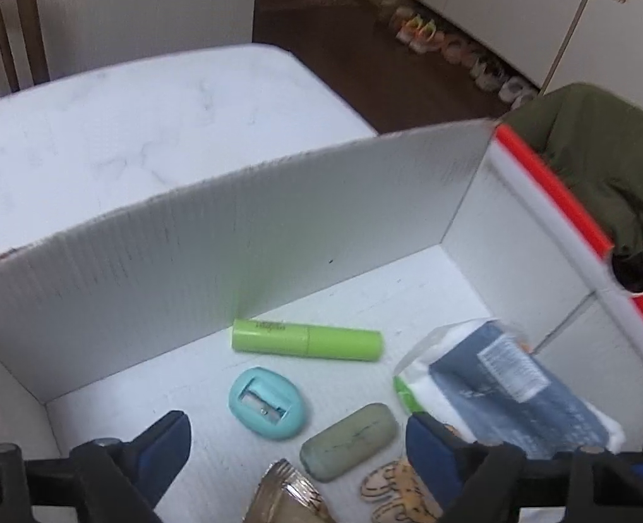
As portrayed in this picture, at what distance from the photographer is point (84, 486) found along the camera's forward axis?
7.3 centimetres

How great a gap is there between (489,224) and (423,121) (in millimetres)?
1549

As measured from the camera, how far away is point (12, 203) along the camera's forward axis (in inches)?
11.52

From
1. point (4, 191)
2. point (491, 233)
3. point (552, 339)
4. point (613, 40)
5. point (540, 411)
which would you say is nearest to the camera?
point (540, 411)

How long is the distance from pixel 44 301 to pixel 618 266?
63.2cm

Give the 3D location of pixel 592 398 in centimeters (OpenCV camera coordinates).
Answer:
(15.6, 7.4, 22.9)

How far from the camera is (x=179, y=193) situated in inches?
6.81

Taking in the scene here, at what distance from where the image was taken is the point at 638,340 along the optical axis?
191 millimetres

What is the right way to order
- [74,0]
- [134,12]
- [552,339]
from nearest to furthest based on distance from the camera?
[552,339], [74,0], [134,12]

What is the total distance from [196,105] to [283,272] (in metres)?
0.21

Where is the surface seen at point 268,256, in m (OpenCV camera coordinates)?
(-0.026, -0.003, 0.231)

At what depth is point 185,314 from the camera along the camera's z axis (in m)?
0.23

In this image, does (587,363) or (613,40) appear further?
(613,40)

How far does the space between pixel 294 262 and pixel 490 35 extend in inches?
80.24

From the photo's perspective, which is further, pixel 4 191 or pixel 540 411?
pixel 4 191

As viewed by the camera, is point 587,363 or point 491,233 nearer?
point 587,363

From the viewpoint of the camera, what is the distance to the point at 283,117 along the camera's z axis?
385 millimetres

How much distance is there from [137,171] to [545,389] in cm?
29.9

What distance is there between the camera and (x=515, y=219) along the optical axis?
0.821ft

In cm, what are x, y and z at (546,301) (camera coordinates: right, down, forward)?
(12.8, 2.0, 24.6)

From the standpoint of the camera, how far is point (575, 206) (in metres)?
0.21

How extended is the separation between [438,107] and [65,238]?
1.84 metres

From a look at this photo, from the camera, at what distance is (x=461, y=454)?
0.10 meters
